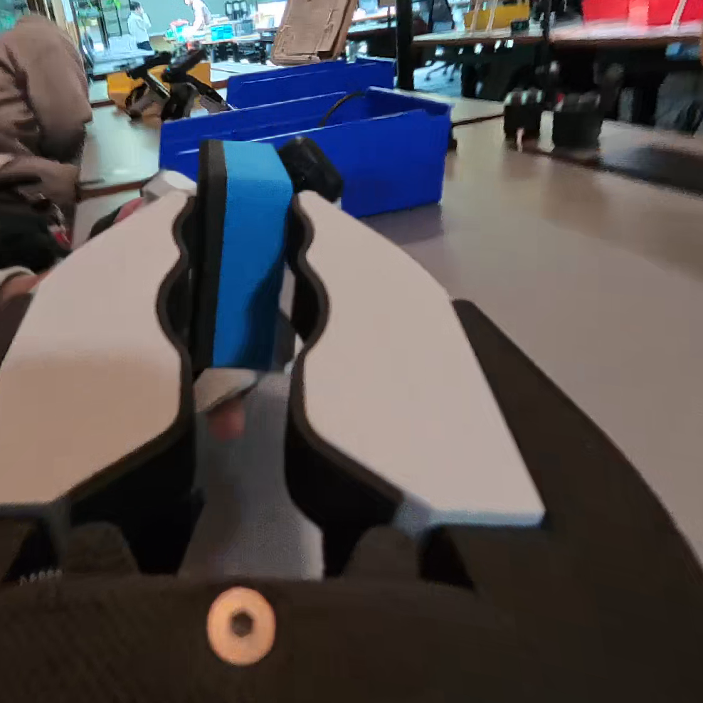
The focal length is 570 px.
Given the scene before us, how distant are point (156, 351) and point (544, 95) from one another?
863 mm

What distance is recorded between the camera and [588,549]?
2.86 inches

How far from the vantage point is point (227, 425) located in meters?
0.295

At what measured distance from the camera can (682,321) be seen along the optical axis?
1.301ft

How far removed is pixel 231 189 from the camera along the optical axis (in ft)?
0.387

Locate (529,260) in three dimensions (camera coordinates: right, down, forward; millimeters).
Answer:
(136, -79, 482)

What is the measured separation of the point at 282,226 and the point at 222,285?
0.064 feet

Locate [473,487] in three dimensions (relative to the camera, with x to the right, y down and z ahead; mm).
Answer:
(13, 14, 75)

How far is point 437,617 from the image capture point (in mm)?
60

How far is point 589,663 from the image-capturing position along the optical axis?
0.060 m

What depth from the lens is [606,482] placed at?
7.9 cm

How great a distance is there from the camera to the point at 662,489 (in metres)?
0.286

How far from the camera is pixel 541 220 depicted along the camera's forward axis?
55.6 centimetres

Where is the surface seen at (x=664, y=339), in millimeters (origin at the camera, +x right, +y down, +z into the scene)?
(177, -15, 382)
